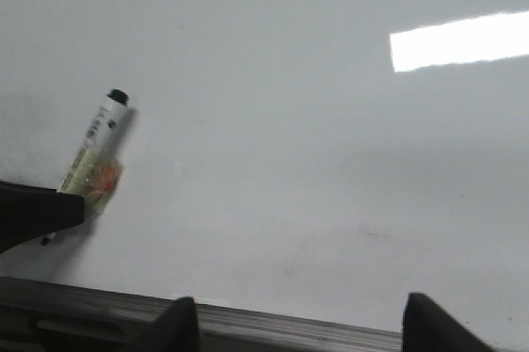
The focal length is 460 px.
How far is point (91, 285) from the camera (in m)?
0.36
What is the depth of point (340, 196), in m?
0.30
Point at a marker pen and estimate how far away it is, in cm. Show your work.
Location: (109, 117)
Opposite edges: (67, 192), (123, 92)
Apparent size = sqrt((123 - 67)^2 + (192 - 92)^2) = 115 px
Real size ≈ 8.8 cm
Depth = focal length * real size / apparent size = 460 * 8.8 / 115 = 35.2 cm
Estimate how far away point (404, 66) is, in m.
0.30
